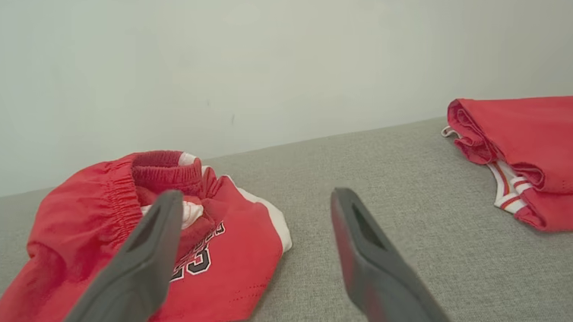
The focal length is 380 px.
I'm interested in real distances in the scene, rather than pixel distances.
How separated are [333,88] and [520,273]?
0.42 metres

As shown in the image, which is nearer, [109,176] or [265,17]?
[109,176]

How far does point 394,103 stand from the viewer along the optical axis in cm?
60.1

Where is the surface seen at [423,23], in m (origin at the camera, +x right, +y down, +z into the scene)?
(0.197, -0.196, 0.555)

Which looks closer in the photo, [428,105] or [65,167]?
[428,105]

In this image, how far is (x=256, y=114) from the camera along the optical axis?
0.62 meters

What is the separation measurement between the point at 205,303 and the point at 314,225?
10.5 centimetres

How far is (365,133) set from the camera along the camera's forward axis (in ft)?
1.51

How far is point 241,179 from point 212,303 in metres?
0.18

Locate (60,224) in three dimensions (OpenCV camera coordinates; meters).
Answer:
(-0.144, 0.040, 0.228)

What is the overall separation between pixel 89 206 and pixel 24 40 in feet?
1.64

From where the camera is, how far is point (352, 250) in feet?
0.29

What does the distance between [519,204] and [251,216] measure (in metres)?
0.19

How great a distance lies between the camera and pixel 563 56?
0.56m

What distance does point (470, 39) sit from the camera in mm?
560

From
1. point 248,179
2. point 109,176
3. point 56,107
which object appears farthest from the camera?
point 56,107

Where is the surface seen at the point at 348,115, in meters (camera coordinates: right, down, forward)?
(0.101, -0.074, 0.611)

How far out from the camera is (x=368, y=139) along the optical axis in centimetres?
43.1

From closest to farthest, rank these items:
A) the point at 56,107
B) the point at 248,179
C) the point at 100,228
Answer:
1. the point at 100,228
2. the point at 248,179
3. the point at 56,107

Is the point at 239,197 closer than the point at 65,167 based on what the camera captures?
Yes

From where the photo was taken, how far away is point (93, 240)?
0.750ft

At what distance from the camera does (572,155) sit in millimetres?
260

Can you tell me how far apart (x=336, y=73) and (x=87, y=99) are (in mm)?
412
